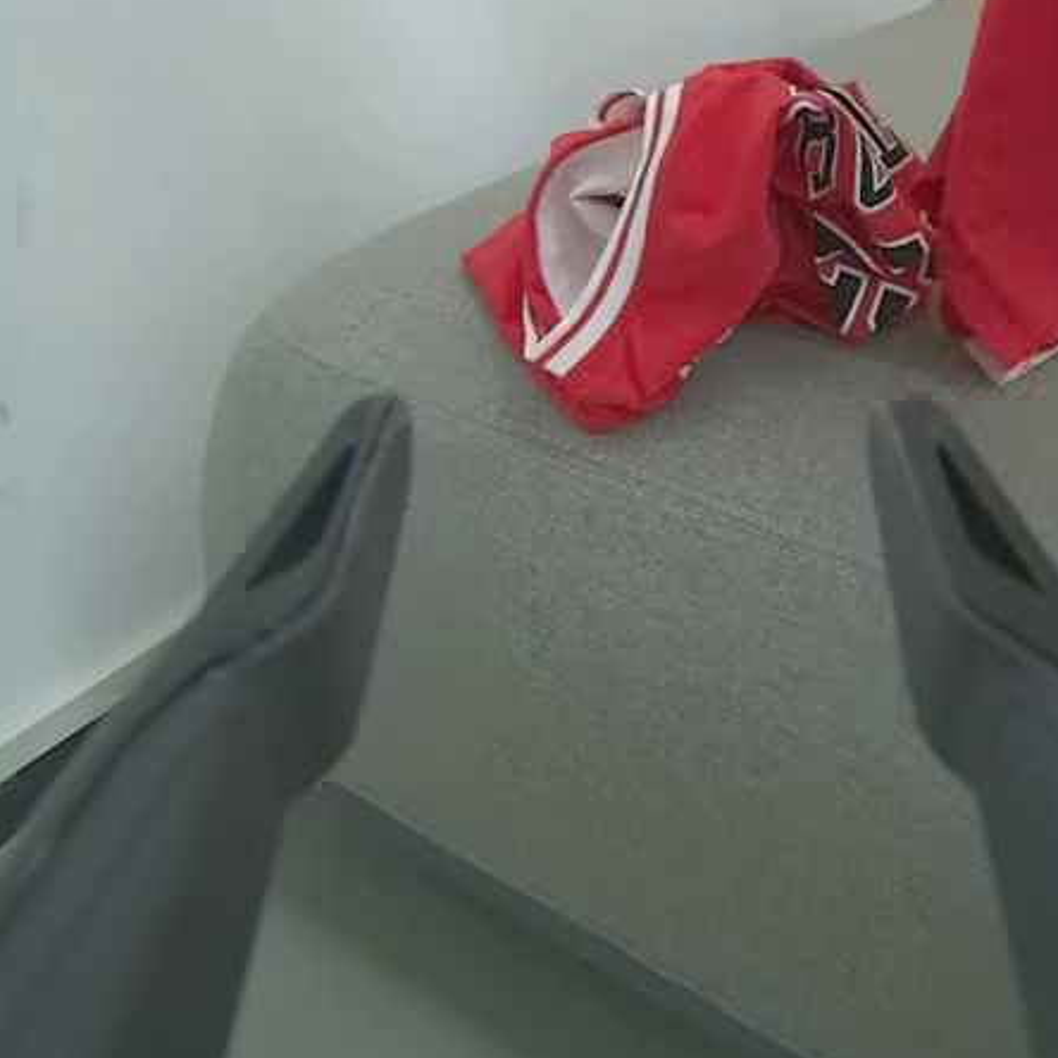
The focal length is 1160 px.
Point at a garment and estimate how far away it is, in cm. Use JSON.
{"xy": [716, 215], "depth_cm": 42.2}
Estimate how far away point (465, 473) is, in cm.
47.9
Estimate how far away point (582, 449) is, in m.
0.46
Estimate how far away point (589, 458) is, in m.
0.46
